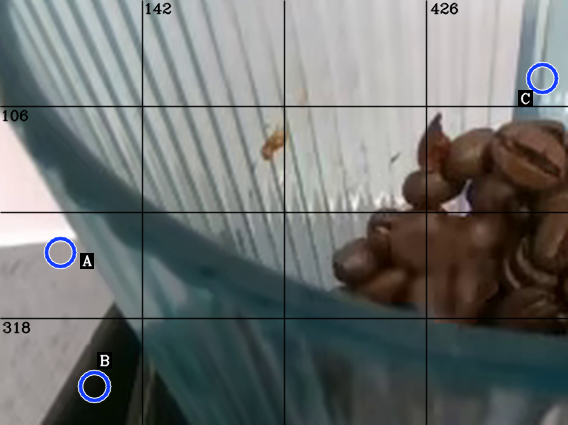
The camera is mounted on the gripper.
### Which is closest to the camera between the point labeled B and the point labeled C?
The point labeled B.

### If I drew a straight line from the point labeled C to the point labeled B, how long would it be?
Around 8.6 cm.

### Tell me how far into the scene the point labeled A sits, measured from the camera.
Around 47.2 cm.

